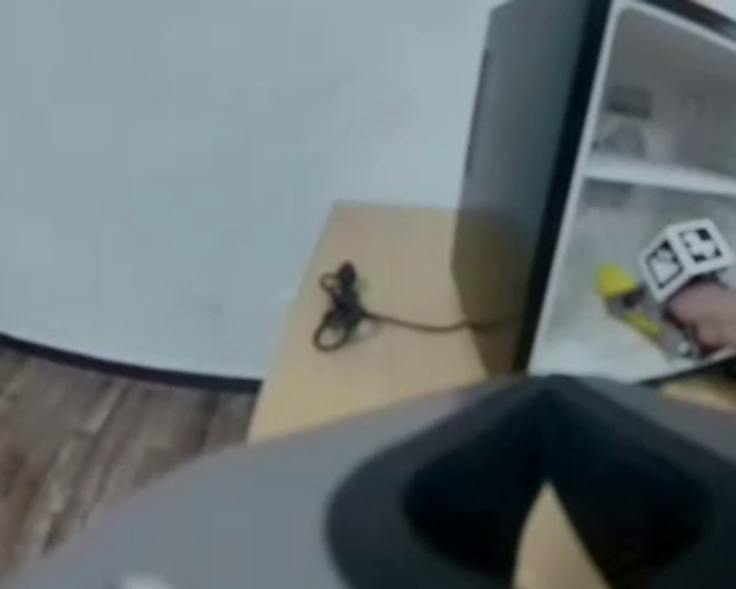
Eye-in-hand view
Work out how far the surface at x=325, y=291 is from the camera's viewpoint. Report lengths in centimetres.
=> 68.0
Judging by depth only, is the surface at x=615, y=66 nearer to the viewer than the surface at x=585, y=246? (Y/N)
=> Y
What's the camera's distance to the surface at x=456, y=327 in centimetres?
=> 58.9
Depth estimate for the surface at x=461, y=120, please. Report lengths in centimetres.
=> 92.0
